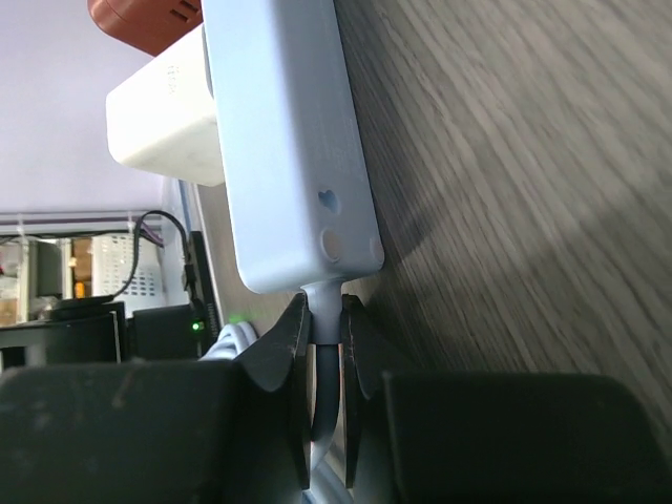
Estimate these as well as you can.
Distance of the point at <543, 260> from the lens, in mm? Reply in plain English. Seen from the camera, the point at <543, 260> lies at a depth of 83 mm.
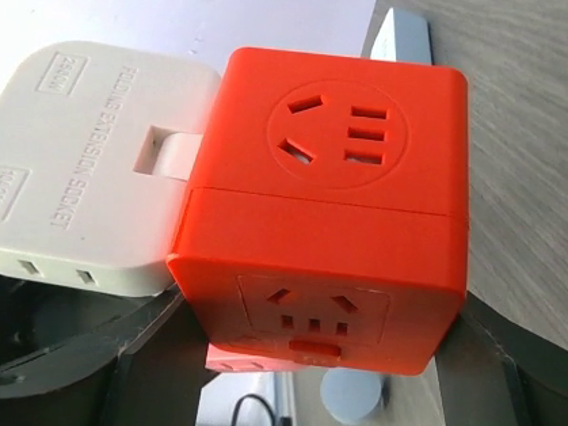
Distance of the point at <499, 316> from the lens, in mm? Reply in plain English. Seen from the camera, the point at <499, 316> lies at a depth of 106 mm.
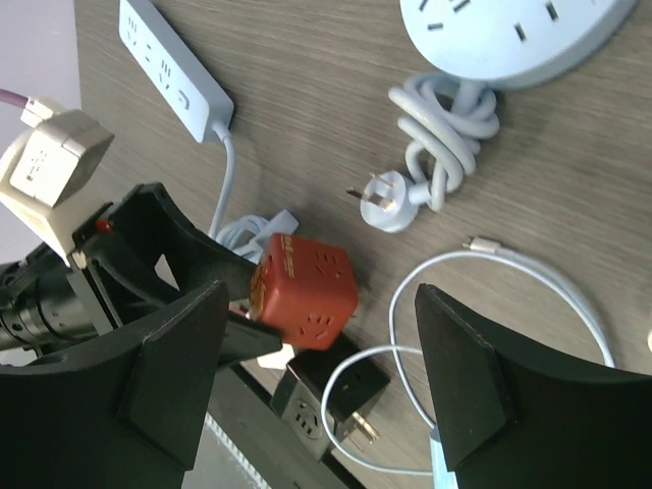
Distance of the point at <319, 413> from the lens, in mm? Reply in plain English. Seen from the camera, the point at <319, 413> lies at a depth of 275 mm.
